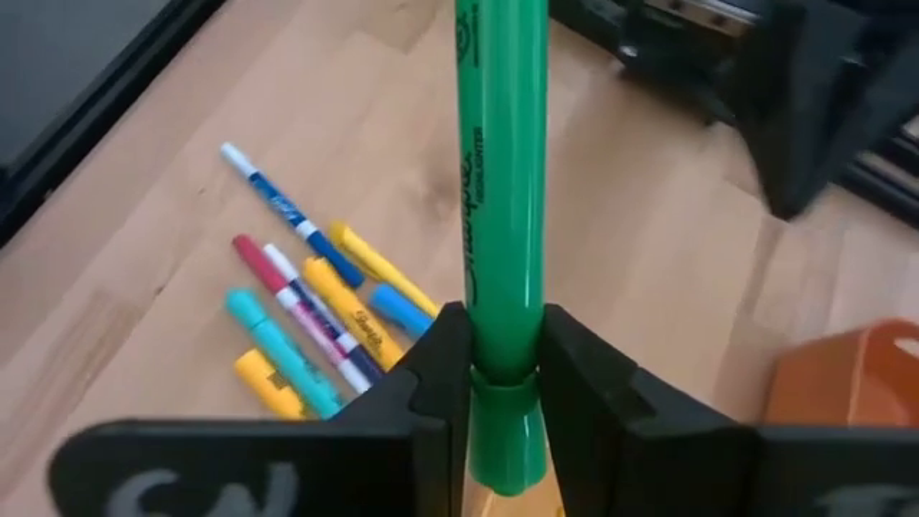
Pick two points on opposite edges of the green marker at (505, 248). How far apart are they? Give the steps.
Actual span ≈ 1.6 cm
Opposite edges: (464, 248), (542, 248)
Span in the image = 542 - 464 = 78 px
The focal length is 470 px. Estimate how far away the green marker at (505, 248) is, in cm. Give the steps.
Depth = focal length × actual span / span in the image = 470 × 1.6 / 78 = 9.6 cm
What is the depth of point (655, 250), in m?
0.35
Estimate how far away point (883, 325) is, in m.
0.29
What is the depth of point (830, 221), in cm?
38.6
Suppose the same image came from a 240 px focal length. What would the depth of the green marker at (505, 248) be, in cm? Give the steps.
Depth = focal length × actual span / span in the image = 240 × 1.6 / 78 = 4.9 cm
